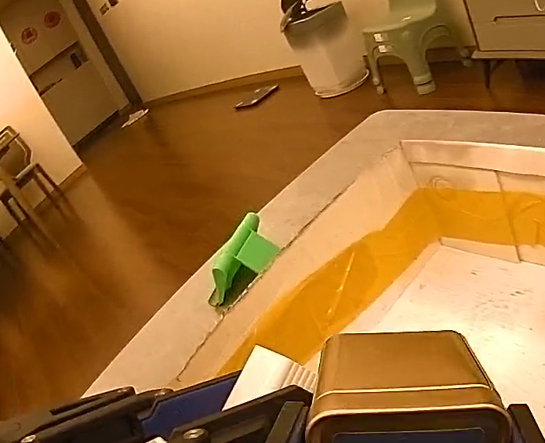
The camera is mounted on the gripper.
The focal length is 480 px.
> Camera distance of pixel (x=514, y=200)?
342mm.
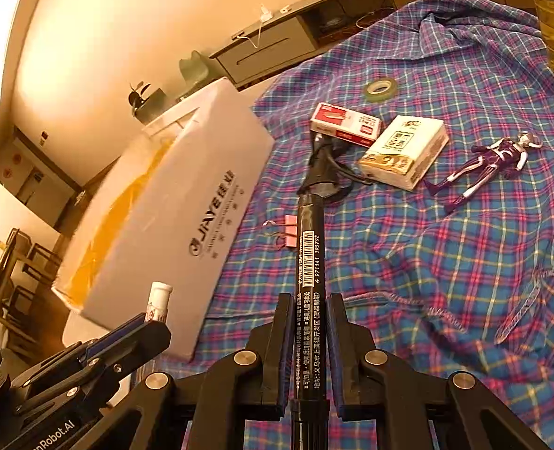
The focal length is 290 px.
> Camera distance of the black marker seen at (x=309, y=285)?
121mm.
